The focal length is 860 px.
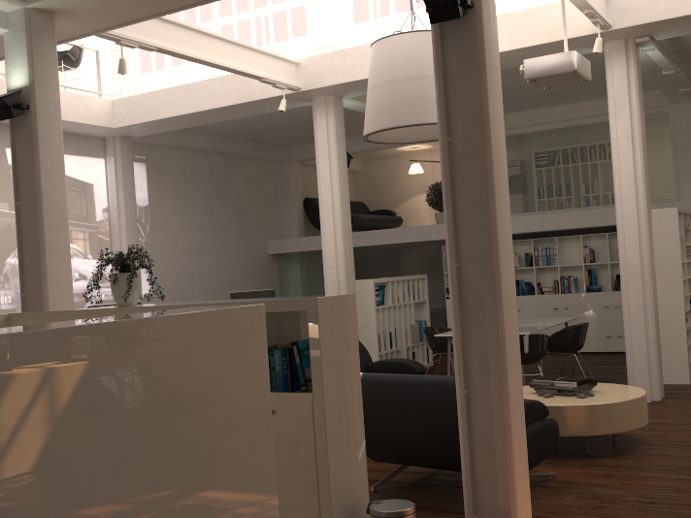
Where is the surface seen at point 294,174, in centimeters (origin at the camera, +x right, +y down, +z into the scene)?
(-132, -219, 2220)

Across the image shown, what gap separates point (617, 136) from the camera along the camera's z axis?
12067 millimetres

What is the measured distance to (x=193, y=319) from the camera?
4.58 m

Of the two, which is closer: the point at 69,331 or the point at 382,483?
the point at 69,331

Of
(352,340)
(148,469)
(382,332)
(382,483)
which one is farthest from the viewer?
(382,332)

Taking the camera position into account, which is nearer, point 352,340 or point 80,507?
point 80,507

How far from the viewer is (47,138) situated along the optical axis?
881 centimetres

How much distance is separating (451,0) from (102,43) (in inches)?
480

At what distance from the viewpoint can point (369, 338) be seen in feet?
49.1

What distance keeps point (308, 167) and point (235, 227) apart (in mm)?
3954

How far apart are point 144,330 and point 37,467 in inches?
34.8

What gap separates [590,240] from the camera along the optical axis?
18.5 metres

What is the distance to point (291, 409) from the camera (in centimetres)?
584

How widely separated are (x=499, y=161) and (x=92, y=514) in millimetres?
4020

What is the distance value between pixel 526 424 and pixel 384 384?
1304 mm

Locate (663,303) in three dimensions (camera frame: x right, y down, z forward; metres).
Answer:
(4.89, 0.68, 13.47)

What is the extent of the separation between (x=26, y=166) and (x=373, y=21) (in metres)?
7.38

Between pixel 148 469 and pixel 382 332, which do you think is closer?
pixel 148 469

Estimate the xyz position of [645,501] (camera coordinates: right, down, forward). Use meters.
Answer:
(2.49, 2.01, 7.23)

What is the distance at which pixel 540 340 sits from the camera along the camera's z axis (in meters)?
12.4

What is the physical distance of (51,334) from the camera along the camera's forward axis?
372 centimetres

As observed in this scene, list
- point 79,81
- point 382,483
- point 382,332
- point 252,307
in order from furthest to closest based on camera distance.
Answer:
point 79,81
point 382,332
point 382,483
point 252,307

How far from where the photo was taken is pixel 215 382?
4714 millimetres
